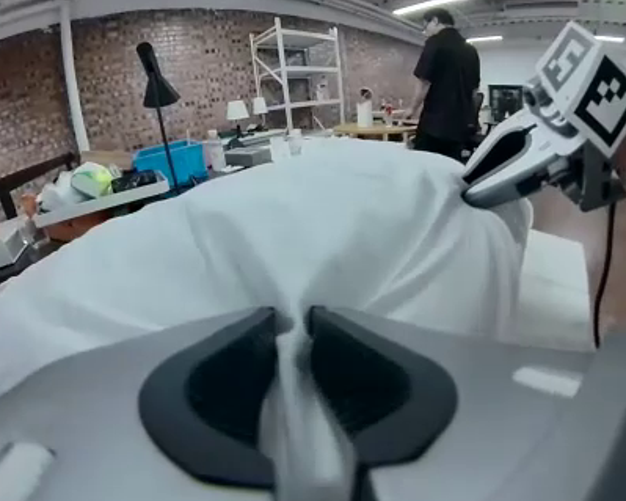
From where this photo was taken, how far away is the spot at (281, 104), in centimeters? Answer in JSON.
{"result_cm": 252.9}
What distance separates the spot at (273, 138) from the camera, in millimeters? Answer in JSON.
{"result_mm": 1082}
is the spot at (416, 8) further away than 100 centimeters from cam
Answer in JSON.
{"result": true}
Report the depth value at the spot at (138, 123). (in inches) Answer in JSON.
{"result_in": 73.5}
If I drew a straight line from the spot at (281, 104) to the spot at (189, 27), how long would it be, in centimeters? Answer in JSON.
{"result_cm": 147.4}
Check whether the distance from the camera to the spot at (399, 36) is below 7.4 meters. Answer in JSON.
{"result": true}
